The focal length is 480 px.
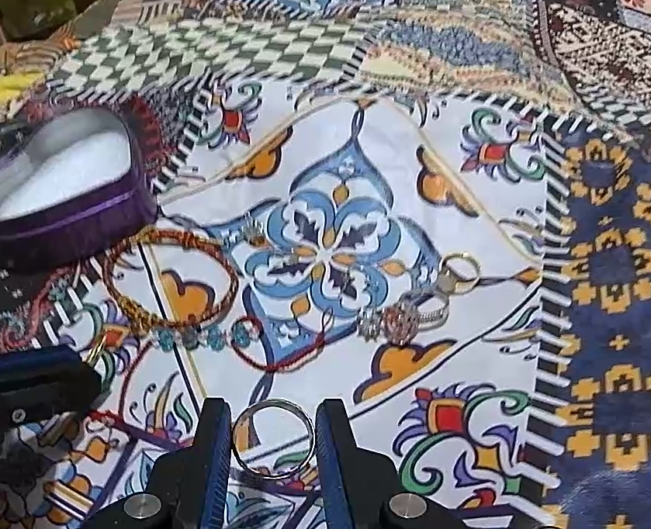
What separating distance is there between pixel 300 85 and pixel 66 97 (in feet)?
0.614

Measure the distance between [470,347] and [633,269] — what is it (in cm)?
7.2

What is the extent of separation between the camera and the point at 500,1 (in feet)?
1.704

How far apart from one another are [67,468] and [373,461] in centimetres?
11.8

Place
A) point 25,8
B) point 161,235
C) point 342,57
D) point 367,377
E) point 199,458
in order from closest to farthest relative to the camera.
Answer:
point 199,458 → point 367,377 → point 161,235 → point 342,57 → point 25,8

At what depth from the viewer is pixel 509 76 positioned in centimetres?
28.4

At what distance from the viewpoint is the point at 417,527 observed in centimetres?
6.9

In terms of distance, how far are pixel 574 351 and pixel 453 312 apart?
0.171 ft

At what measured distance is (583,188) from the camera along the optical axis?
0.207 m

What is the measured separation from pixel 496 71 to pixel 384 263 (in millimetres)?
175

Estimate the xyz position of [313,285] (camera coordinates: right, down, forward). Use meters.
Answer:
(-0.005, 0.009, 0.200)

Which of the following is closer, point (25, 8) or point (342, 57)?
point (342, 57)

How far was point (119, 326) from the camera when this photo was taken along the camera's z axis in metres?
0.186

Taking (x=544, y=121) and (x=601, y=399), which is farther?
(x=544, y=121)

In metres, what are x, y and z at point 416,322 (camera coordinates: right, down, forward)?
(0.036, 0.022, 0.184)

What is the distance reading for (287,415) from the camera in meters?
0.161

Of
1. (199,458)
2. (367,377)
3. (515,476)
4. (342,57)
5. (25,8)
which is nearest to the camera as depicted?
(199,458)

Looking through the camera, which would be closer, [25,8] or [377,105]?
[377,105]

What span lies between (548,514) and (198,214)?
19.7 centimetres

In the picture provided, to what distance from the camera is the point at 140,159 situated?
0.216 m

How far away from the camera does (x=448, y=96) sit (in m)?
0.236

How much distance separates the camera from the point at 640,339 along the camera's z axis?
135 mm

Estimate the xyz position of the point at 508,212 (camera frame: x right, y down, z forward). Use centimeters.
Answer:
(8.4, -2.4, 20.7)
